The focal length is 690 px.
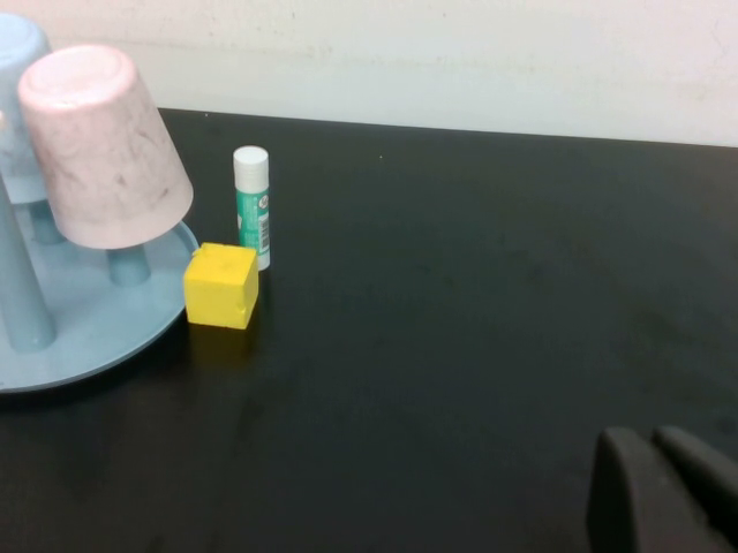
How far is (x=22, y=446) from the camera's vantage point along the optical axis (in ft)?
1.049

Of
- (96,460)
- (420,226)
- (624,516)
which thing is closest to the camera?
(624,516)

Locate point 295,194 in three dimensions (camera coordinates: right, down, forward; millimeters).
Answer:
(-44, -64, 484)

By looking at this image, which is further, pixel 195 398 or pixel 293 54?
pixel 293 54

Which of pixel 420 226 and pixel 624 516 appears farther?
pixel 420 226

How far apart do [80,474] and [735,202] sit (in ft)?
1.559

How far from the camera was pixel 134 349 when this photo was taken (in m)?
0.358

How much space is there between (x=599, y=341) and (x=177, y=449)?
0.238 m

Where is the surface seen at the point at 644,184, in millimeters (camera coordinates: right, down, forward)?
(214, -76, 527)

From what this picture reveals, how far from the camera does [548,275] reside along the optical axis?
1.441ft

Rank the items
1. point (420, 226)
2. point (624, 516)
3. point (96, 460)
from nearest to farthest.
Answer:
point (624, 516) → point (96, 460) → point (420, 226)

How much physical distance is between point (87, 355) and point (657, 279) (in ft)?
1.122

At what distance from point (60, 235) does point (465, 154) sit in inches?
11.64

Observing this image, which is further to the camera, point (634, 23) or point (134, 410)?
point (634, 23)

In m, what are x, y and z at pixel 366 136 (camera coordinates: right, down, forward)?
(0.005, -0.117, 0.548)

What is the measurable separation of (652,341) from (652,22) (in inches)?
10.09

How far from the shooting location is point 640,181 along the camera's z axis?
531 mm

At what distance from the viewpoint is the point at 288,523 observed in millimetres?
302

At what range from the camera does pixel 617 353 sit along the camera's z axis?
1.295 feet

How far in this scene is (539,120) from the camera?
566 mm

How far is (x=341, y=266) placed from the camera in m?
0.430

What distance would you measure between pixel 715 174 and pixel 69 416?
0.490m

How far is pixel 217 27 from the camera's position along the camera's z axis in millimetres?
526
